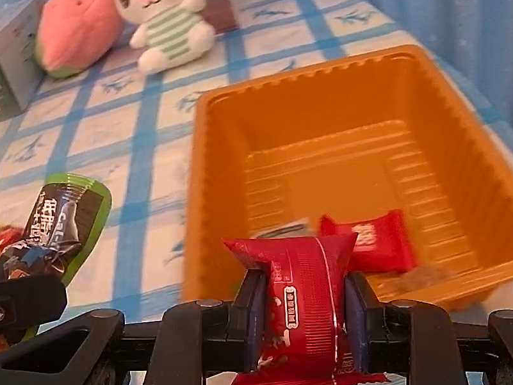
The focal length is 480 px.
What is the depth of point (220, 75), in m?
0.601
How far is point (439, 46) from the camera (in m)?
0.934
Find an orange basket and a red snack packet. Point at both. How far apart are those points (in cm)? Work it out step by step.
Orange basket: at (360, 137), depth ≈ 45.4 cm
Red snack packet: at (382, 246), depth ≈ 32.5 cm
Difference across the image ≈ 8.4 cm
Depth difference = 45.4 - 32.5 = 12.9 cm
Distance = √(difference across the image² + depth difference²) = √(8.4² + 12.9²) = 15.4 cm
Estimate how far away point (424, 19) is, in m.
0.905
